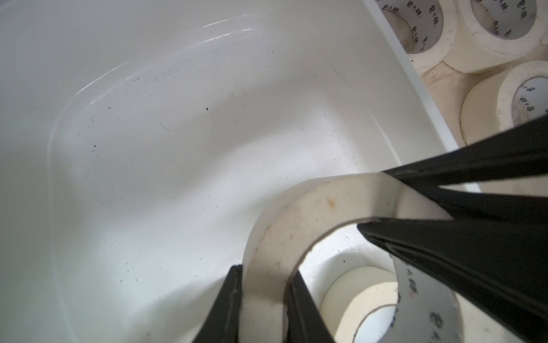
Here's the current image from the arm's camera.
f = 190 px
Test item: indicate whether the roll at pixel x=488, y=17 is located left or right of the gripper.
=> right
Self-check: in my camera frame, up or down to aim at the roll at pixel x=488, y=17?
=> up
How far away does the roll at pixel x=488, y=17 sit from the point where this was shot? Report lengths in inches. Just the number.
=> 9.6
